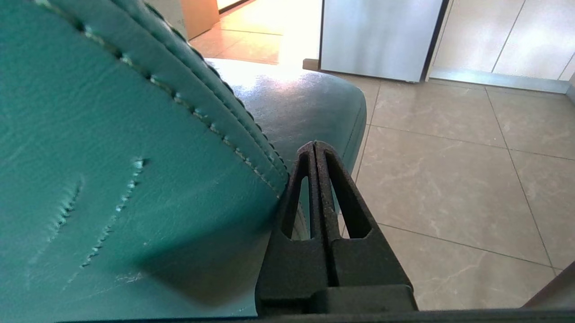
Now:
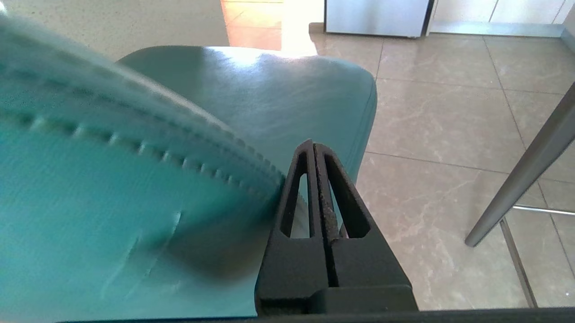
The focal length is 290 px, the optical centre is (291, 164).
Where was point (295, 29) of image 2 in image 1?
[289, 63]
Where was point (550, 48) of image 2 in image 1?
[557, 106]
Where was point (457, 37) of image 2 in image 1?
[458, 85]
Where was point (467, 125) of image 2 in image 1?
[469, 191]
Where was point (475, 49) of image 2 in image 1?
[477, 100]
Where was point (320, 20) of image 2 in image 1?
[315, 57]
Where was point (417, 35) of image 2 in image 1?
[416, 80]
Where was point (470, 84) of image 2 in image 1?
[471, 139]
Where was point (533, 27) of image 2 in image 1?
[538, 82]
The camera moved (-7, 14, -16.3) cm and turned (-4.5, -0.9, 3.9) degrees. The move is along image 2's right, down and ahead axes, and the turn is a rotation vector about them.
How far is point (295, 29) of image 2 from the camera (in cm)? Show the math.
In image 1: (289, 63)
Lens distortion: small
Without the rotation = (289, 63) rotated by (4.5, 0.9, -3.9) degrees = (286, 37)
Disparity in x = 286 − 295 = -9 px, too small to triangulate
Estimated depth ≈ 212.6 cm
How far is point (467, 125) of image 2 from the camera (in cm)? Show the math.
In image 1: (469, 191)
Lens distortion: small
Without the rotation = (469, 191) rotated by (4.5, 0.9, -3.9) degrees = (476, 156)
Disparity in y = 156 − 125 = 31 px
Pixels from centre = 156 − 164 = -8 px
Depth = (focal length × move down − pixels from centre × move ahead) ÷ disparity = (290 × 14 − (-8) × (-16.3)) ÷ 31 = (4060 − 130.4) ÷ 31 = 3929.6 ÷ 31 = 126.8 cm
